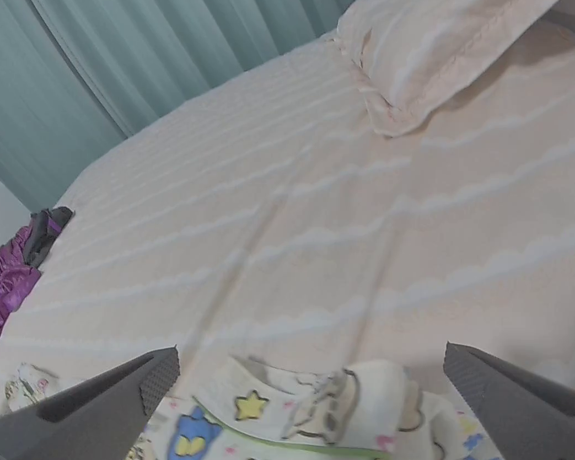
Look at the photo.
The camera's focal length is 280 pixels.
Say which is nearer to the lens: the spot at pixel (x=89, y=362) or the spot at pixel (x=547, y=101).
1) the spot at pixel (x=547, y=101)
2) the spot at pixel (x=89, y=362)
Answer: 1) the spot at pixel (x=547, y=101)
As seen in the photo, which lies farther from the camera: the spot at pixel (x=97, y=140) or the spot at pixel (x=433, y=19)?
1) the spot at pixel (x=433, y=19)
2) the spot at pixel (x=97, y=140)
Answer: 2) the spot at pixel (x=97, y=140)
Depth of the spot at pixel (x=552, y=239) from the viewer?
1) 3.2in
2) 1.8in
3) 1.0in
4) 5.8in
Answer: 4) 5.8in
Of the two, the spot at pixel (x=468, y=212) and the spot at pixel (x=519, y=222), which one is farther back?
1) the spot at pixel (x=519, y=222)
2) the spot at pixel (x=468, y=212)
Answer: 2) the spot at pixel (x=468, y=212)
